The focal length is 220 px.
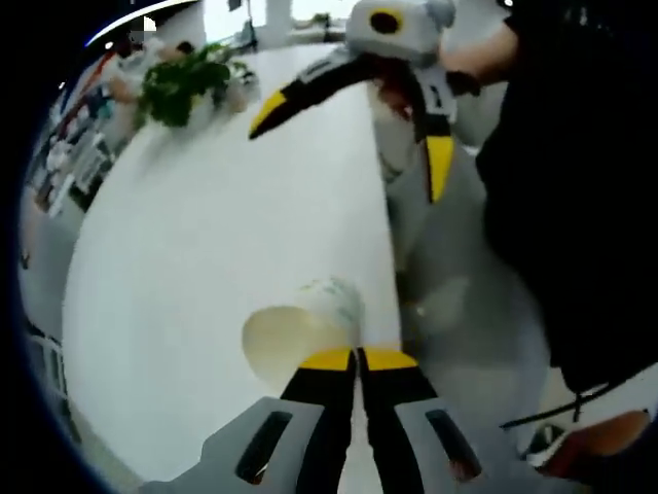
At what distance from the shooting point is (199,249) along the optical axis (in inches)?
12.77

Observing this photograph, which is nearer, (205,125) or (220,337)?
(220,337)

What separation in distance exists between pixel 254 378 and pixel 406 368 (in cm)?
26.0

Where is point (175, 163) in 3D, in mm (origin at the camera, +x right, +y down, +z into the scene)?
(-508, -258, 433)

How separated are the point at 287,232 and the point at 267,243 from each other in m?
0.037

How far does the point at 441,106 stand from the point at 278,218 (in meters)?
0.303

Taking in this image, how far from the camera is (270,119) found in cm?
15.7

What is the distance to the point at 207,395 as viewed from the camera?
22.4 centimetres

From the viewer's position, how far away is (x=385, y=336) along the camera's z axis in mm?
283

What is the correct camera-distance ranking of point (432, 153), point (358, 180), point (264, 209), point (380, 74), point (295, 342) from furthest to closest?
point (358, 180) > point (264, 209) > point (380, 74) > point (432, 153) > point (295, 342)

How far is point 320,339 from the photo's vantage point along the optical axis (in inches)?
3.89

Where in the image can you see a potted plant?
(185, 87)

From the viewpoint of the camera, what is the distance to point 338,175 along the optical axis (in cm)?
40.4

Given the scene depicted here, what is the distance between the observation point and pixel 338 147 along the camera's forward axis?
1.454 ft

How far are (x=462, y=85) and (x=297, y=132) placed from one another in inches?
16.27

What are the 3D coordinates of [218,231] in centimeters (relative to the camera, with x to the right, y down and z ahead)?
(-24.2, -4.0, 34.1)

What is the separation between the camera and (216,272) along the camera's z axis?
0.309m

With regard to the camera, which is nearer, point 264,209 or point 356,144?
point 264,209
